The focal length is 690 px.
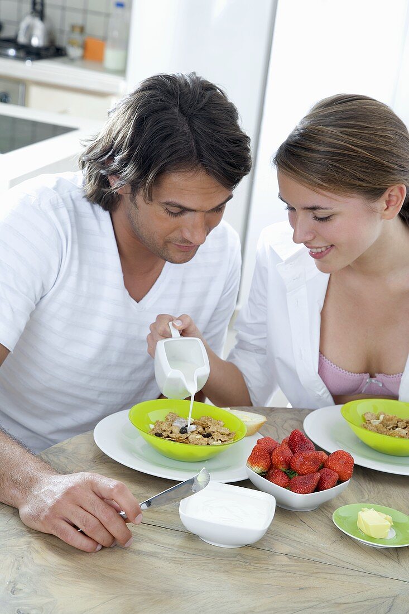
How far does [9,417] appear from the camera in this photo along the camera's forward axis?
5.25 ft

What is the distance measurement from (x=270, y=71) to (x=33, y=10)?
2.06 meters

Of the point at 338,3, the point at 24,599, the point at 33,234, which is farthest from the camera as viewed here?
the point at 338,3

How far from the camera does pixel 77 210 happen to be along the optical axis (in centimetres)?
152

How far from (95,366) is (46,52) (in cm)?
329

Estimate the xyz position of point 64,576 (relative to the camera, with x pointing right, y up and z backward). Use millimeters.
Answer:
(-177, -340, -867)

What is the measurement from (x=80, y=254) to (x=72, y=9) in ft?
12.3

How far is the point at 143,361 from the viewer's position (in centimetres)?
163

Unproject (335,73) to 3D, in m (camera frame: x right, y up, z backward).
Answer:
(0.56, 0.99, -2.91)

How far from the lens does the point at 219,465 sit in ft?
3.81

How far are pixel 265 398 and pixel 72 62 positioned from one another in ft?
10.7

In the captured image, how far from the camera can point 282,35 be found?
305cm

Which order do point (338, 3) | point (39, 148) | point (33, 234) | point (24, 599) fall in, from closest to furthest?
point (24, 599) < point (33, 234) < point (39, 148) < point (338, 3)

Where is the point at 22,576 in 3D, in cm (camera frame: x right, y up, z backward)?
(-23, -33, -85)

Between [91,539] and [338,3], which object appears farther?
[338,3]

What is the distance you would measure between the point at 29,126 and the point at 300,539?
6.30 feet

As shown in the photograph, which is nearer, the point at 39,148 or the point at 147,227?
the point at 147,227

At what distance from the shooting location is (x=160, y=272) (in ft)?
5.33

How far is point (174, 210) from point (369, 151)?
1.33ft

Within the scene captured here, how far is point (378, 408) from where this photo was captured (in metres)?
1.37

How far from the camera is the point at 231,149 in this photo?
1.41 meters

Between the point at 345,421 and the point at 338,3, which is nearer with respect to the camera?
the point at 345,421

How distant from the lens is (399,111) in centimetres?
274
